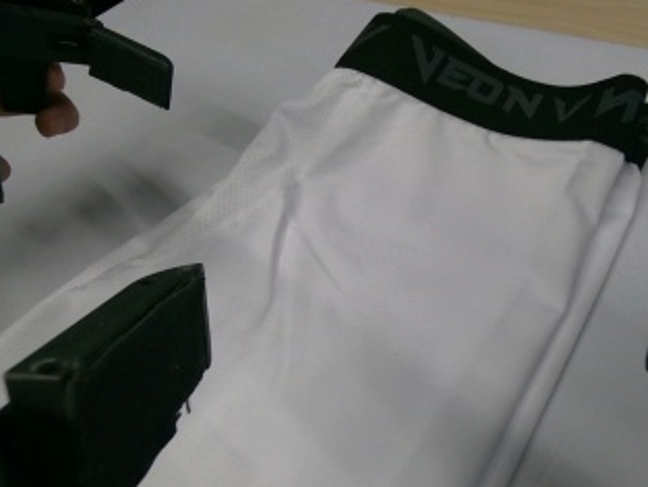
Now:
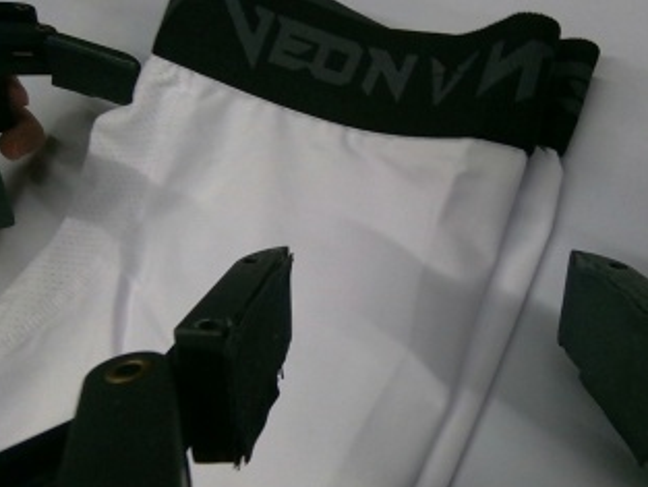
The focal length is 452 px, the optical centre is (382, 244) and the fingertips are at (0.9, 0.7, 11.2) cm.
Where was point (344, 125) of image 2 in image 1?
[488, 129]
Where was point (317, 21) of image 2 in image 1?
[475, 63]
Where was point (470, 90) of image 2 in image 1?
[589, 113]
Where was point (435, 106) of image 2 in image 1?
[561, 122]
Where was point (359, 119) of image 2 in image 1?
[500, 125]
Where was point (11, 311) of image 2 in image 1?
[186, 225]
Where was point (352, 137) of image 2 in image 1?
[493, 137]
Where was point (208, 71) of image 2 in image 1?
[390, 80]
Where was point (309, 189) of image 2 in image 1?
[449, 172]
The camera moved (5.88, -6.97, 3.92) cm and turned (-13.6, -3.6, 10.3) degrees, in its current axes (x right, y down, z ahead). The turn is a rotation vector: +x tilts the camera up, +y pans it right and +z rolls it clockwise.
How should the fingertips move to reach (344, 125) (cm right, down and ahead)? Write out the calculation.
Match in image 1: (488, 129)
Lens distortion: small
With the camera's turn undone = (488, 129) rotated by (13.6, 3.6, -10.3) degrees = (495, -21)
Disparity in x = 495 - 344 = 151 px
Pixels from centre = 495 - 382 = 113 px
Depth = (focal length * move right - pixels from centre * move ahead) / disparity = (452 * 5.88 - 113 * 3.92) / 151 = (2657.76 - 442.96) / 151 = 2214.8 / 151 = 14.7 cm
Right of the camera = (x - centre x) * depth / focal length = (344 - 382) * 14.7 / 452 = -1.2 cm
Down from the camera = (y - centre y) * depth / focal length = (125 - 244) * 14.7 / 452 = -3.9 cm
Offset = (right, down, depth) - fingertips = (-1.2, -3.9, 14.7) - (0.9, 0.7, 11.2) = (-2.1, -4.6, 3.5) cm
Between the fingers? no
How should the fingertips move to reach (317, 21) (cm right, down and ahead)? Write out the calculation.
Match in image 1: (475, 63)
Lens distortion: small
With the camera's turn undone = (475, 63) rotated by (13.6, 3.6, -10.3) degrees = (471, -101)
Disparity in x = 471 - 317 = 154 px
Pixels from centre = 471 - 382 = 89 px
Depth = (focal length * move right - pixels from centre * move ahead) / disparity = (452 * 5.88 - 89 * 3.92) / 154 = (2657.76 - 348.88) / 154 = 2308.88 / 154 = 15.0 cm
Right of the camera = (x - centre x) * depth / focal length = (317 - 382) * 15.0 / 452 = -2.2 cm
Down from the camera = (y - centre y) * depth / focal length = (21 - 244) * 15.0 / 452 = -7.4 cm
Offset = (right, down, depth) - fingertips = (-2.2, -7.4, 15.0) - (0.9, 0.7, 11.2) = (-3.1, -8.1, 3.8) cm
Between the fingers? no
